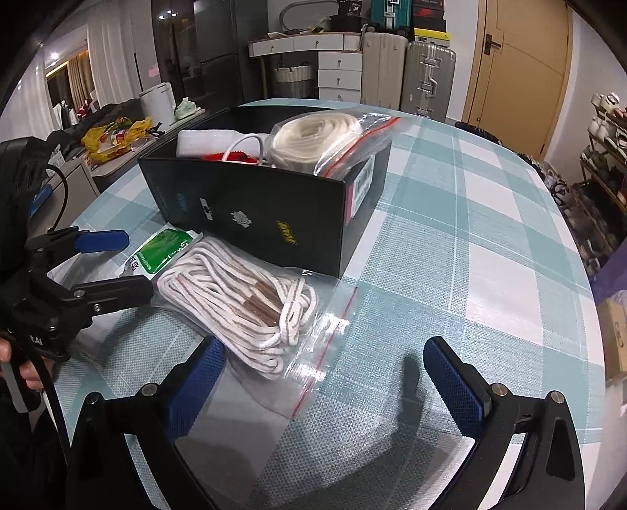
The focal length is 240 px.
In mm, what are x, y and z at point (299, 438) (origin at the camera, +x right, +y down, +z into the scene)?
(-12, 80, 96)

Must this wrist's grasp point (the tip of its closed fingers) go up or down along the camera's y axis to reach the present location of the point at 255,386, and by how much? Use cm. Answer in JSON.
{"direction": "down", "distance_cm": 2.3}

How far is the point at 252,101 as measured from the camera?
1767 millimetres

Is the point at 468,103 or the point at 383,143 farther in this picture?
the point at 468,103

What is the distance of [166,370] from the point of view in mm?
112

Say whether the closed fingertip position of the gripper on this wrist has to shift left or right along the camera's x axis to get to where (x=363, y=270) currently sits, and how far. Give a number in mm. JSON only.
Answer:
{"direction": "right", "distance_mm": 24}

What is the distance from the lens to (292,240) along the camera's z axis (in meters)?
0.132

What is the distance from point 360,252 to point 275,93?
2.259 metres

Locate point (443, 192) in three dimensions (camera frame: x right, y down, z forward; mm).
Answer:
(123, -83, 221)

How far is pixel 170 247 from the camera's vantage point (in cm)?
14.1

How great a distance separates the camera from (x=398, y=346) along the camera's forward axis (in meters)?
0.126

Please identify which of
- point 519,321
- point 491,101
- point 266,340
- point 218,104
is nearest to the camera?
point 266,340

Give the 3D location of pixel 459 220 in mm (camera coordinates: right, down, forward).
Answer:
(123, -48, 193)

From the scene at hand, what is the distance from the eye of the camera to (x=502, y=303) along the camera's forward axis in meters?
0.140

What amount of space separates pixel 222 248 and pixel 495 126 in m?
2.445

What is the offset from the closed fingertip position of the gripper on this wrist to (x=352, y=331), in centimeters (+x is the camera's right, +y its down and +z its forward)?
(1.4, -0.3, 0.3)

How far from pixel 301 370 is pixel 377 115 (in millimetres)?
157

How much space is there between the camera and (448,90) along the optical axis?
1.137m

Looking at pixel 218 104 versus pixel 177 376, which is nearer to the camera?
pixel 177 376

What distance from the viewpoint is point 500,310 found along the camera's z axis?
0.137m

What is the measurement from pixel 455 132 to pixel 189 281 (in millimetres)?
499

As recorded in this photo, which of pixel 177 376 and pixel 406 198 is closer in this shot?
pixel 177 376

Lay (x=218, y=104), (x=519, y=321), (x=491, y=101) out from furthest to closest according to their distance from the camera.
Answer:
(x=218, y=104), (x=491, y=101), (x=519, y=321)

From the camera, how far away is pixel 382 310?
0.140m

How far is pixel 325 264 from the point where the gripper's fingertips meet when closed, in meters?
0.041

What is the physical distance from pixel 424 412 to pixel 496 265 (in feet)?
0.436

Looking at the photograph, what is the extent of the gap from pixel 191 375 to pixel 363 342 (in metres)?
0.089
